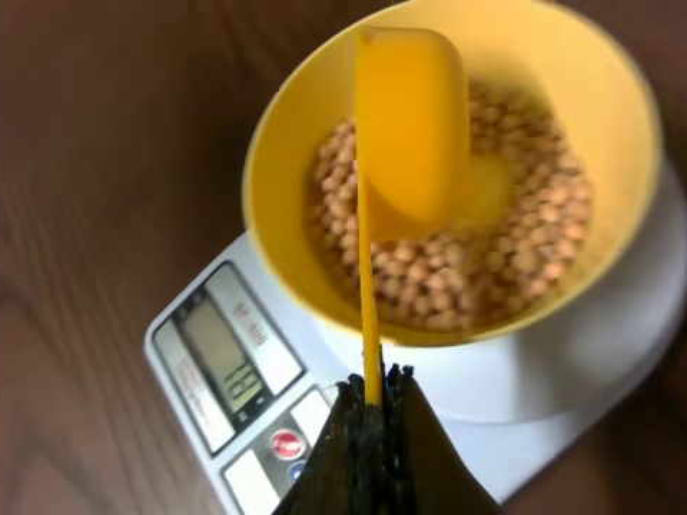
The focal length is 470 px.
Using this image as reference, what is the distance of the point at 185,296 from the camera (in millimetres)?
224

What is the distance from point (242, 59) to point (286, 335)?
0.190 metres

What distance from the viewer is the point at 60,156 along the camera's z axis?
31.5cm

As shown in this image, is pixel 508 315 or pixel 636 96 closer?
pixel 636 96

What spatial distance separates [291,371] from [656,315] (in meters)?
0.133

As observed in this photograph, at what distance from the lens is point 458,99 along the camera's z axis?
12.6 cm

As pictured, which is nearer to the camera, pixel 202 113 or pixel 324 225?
pixel 324 225

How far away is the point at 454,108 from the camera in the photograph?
0.126 m

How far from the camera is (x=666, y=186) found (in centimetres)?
15.3

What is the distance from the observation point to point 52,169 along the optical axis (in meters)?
0.313

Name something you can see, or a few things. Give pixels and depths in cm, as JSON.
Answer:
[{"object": "yellow scoop", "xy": [412, 120], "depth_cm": 12.4}, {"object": "yellow bowl", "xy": [286, 143], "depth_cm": 16.5}]

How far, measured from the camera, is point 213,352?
20.8 centimetres

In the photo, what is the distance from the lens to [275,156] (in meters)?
0.162

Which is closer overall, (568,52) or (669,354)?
(568,52)

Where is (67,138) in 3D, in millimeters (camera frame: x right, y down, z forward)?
(-185, -81, 320)

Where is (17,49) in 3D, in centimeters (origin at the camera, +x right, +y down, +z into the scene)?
(-25.7, -16.5, 37.7)

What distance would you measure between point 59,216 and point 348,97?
0.220 metres

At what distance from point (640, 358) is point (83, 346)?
10.22 inches
